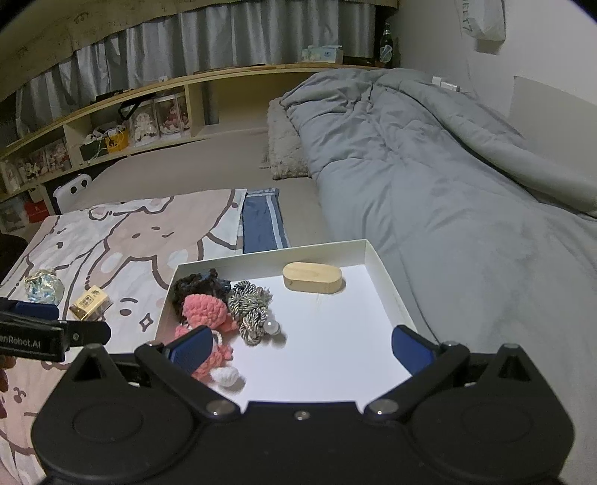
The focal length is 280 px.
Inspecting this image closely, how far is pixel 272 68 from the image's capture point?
931 mm

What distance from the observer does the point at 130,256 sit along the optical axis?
1.657 feet

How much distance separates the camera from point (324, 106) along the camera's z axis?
718mm

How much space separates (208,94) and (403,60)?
3.336 feet

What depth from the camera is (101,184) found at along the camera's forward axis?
2.751 feet

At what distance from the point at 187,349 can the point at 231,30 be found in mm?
1537

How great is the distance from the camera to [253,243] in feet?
1.742

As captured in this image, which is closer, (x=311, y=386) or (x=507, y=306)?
(x=507, y=306)

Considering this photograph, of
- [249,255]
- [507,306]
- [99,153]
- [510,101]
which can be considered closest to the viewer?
[507,306]

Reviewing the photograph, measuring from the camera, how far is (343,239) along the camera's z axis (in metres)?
0.506

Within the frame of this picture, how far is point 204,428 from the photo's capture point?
4.8 cm

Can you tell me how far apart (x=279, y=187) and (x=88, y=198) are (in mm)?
706

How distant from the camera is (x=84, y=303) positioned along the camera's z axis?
37.2 cm

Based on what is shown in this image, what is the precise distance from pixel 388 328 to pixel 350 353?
0.067 m

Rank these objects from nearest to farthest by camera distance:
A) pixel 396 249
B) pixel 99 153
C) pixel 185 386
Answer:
pixel 185 386 → pixel 396 249 → pixel 99 153

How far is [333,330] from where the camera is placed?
0.366 meters

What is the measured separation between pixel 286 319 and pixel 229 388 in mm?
128

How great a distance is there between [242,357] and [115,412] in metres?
0.310

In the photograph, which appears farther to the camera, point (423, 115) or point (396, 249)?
point (423, 115)

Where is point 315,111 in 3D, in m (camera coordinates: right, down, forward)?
(0.031, -0.423, 0.718)

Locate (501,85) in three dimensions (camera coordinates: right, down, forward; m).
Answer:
(0.620, -0.544, 0.577)

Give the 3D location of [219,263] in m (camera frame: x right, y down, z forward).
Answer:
(-0.136, 0.008, 0.430)

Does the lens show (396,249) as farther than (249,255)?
No
